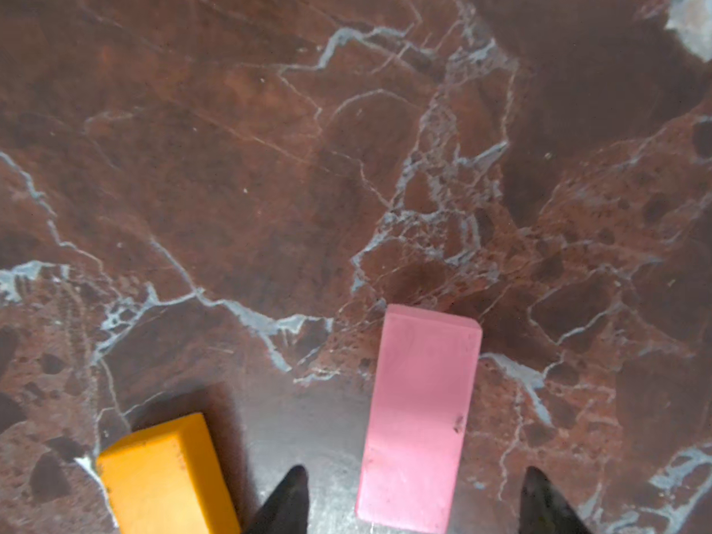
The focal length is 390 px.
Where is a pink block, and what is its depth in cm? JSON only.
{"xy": [430, 347], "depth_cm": 11.3}
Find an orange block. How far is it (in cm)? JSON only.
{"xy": [158, 469], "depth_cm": 11.9}
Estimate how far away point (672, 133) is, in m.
0.120
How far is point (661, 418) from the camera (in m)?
0.127
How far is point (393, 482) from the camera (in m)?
0.118
